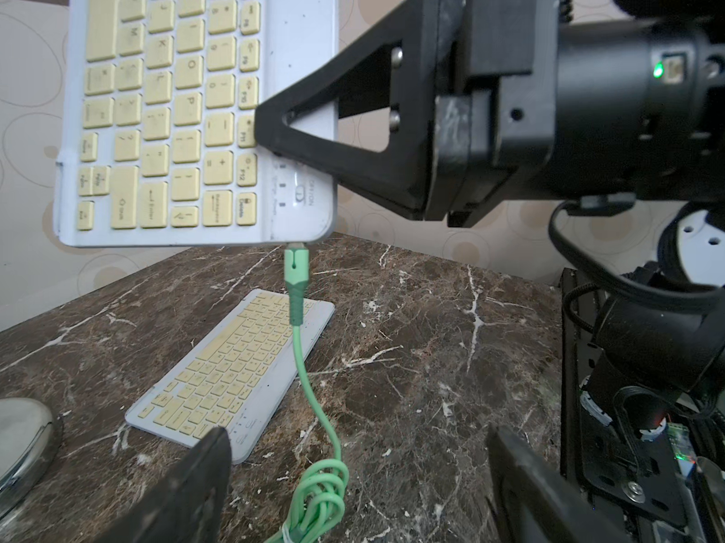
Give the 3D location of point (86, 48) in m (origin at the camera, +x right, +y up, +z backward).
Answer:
(-0.143, 0.109, -0.155)

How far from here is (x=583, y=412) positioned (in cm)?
31.7

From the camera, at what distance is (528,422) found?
32.1cm

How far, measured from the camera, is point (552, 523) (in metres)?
0.067

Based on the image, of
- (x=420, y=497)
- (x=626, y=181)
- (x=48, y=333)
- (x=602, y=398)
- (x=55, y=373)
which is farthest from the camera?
(x=48, y=333)

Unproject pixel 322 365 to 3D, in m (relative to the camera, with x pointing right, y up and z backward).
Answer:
(-0.050, -0.111, -0.381)

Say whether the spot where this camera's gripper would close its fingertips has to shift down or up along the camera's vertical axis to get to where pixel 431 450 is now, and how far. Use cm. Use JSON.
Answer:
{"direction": "down", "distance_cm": 11.1}

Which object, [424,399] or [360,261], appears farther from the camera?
[360,261]

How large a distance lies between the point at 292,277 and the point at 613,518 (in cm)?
32.1

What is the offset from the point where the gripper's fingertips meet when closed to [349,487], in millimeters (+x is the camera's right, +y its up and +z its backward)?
(-11, -127, -172)

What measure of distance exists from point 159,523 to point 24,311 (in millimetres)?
642

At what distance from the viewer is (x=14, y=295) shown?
1.538ft

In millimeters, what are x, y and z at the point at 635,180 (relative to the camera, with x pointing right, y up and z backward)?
(88, 28, -99)

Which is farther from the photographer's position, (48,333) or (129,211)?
(48,333)

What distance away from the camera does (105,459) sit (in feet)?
0.935

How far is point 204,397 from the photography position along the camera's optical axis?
338 mm

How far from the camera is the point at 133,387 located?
354 millimetres

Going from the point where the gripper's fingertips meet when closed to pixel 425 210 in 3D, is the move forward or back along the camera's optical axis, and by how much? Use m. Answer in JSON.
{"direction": "forward", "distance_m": 0.021}

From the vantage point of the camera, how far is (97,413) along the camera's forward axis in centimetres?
32.5

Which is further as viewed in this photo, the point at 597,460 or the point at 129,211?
the point at 597,460

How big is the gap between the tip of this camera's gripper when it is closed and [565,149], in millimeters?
108

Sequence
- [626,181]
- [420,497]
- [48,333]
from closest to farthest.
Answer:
1. [626,181]
2. [420,497]
3. [48,333]

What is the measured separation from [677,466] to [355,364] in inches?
12.43

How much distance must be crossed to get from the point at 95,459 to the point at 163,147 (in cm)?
30.9

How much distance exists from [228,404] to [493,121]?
35.3cm

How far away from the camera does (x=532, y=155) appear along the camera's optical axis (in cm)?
7.5

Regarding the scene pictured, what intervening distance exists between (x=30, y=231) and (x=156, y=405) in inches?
15.22
